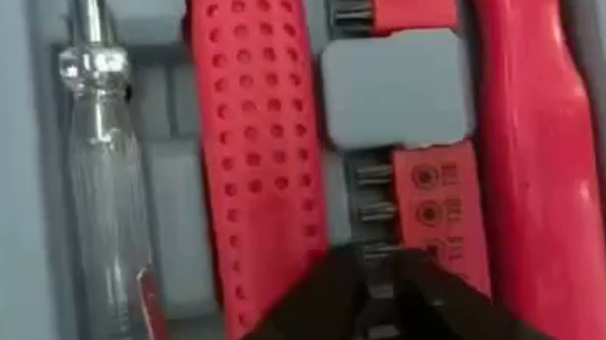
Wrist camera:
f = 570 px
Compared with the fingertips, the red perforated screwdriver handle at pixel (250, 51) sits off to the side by 0.9 inches left.
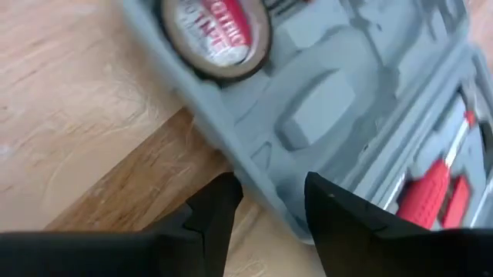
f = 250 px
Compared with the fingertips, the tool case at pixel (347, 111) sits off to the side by 1.5 inches right.
